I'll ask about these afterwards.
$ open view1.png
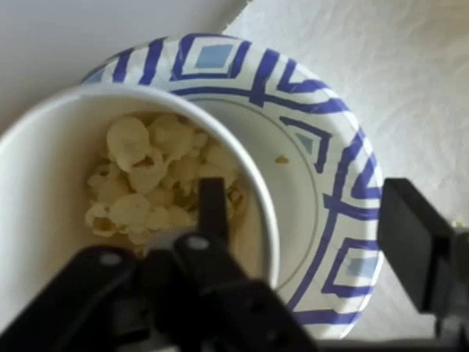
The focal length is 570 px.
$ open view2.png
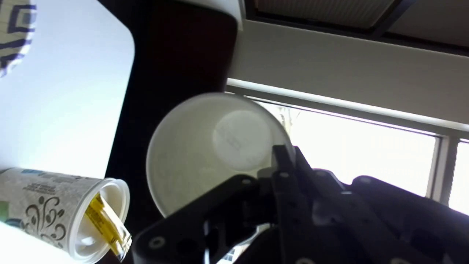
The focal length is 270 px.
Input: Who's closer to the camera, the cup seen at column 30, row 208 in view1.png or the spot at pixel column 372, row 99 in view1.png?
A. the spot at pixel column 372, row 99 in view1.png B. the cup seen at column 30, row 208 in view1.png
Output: B. the cup seen at column 30, row 208 in view1.png
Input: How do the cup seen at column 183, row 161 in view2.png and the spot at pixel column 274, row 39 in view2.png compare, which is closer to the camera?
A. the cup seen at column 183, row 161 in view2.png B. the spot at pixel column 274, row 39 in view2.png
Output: A. the cup seen at column 183, row 161 in view2.png
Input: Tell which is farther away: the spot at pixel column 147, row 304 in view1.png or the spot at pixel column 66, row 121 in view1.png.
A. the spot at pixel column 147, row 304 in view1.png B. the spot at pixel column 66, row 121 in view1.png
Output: B. the spot at pixel column 66, row 121 in view1.png
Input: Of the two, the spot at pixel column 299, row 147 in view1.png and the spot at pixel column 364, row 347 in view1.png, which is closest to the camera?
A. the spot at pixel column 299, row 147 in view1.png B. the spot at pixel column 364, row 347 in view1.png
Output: B. the spot at pixel column 364, row 347 in view1.png
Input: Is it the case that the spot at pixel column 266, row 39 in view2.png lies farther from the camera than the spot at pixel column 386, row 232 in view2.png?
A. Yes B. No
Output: A. Yes
